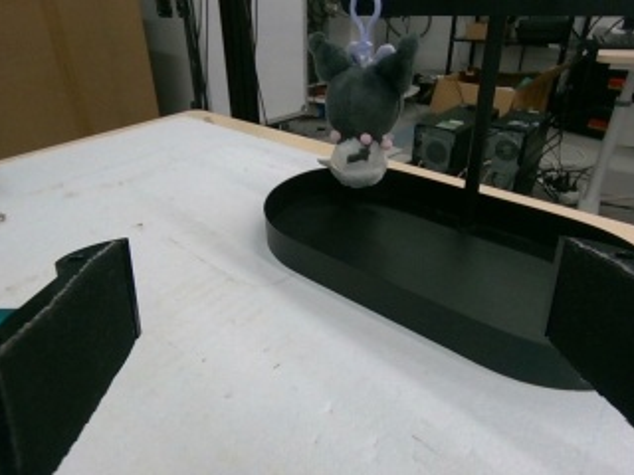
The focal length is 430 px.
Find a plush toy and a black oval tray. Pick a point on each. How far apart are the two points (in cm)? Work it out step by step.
Plush toy: pixel (367, 82), depth ≈ 33.8 cm
Black oval tray: pixel (458, 280), depth ≈ 31.6 cm
Offset in the image plane ≈ 16.6 cm
Depth offset = 33.8 - 31.6 = 2.2 cm
Straight-line distance = √(offset in the image plane² + depth offset²) = √(16.6² + 2.2²) = 16.7 cm
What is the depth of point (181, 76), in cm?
215.3
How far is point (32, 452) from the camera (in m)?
0.058
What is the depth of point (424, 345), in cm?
26.3
